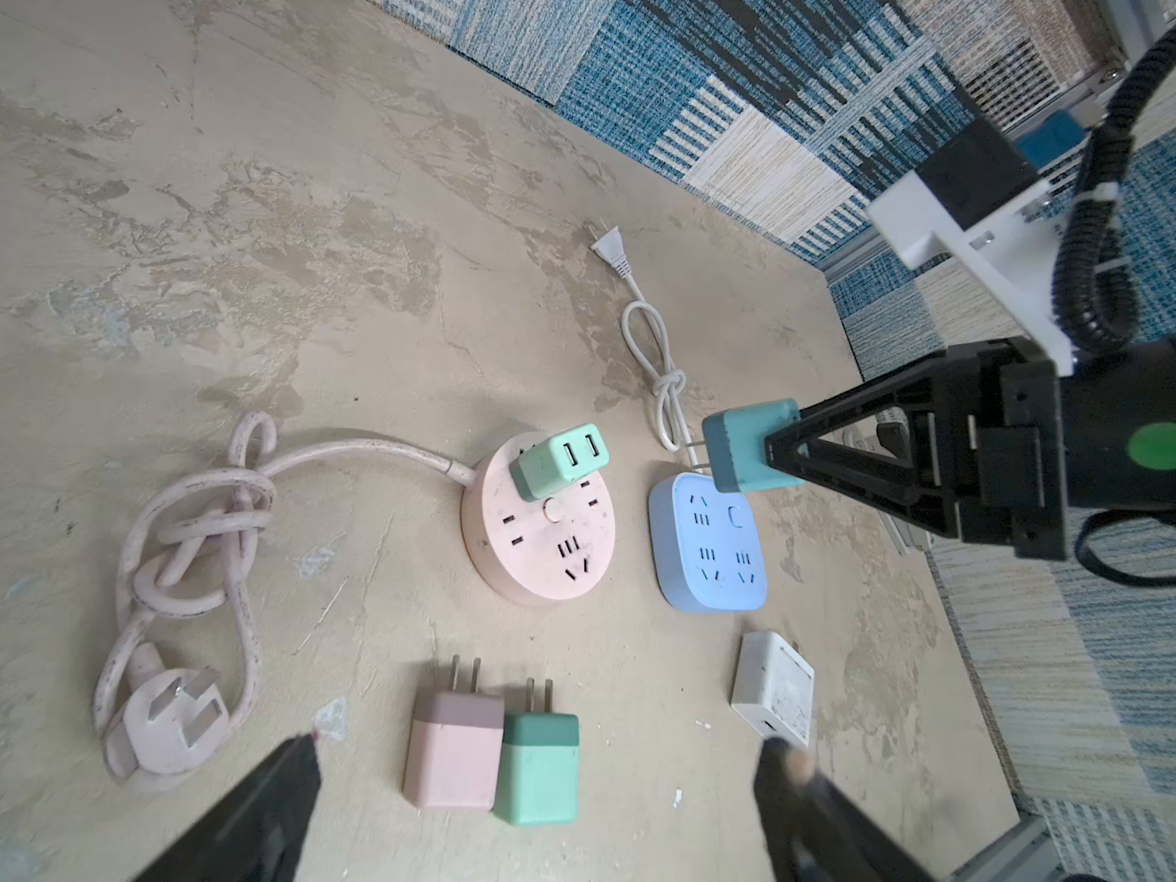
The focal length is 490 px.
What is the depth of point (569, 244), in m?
0.470
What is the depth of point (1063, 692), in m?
0.567
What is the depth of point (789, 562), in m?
0.478
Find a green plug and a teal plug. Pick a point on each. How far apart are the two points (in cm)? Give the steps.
Green plug: at (539, 769), depth ≈ 25.1 cm
Teal plug: at (573, 454), depth ≈ 27.6 cm
Difference in the image plane ≈ 15.0 cm
Depth difference = 27.6 − 25.1 = 2.5 cm
Total distance = √(difference in the image plane² + depth difference²) = √(15.0² + 2.5²) = 15.2 cm
